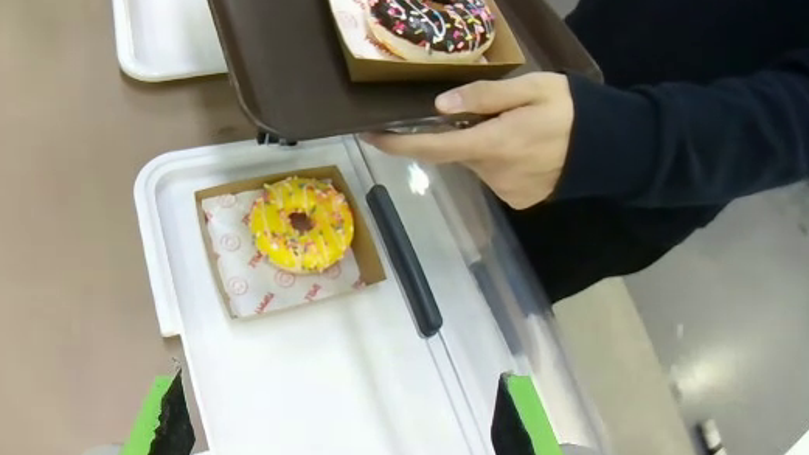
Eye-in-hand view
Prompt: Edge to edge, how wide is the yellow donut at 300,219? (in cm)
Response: About 9.2 cm

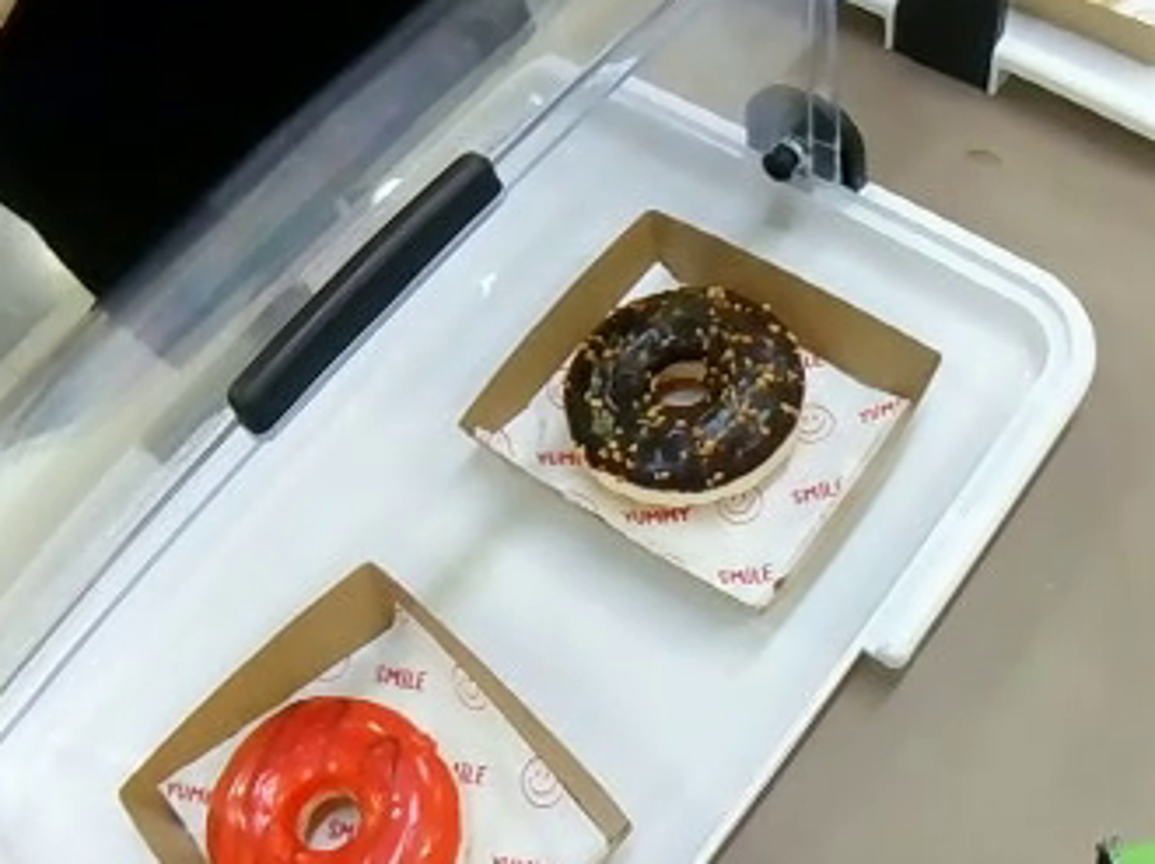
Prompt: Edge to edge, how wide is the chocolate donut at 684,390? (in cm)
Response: About 9.1 cm

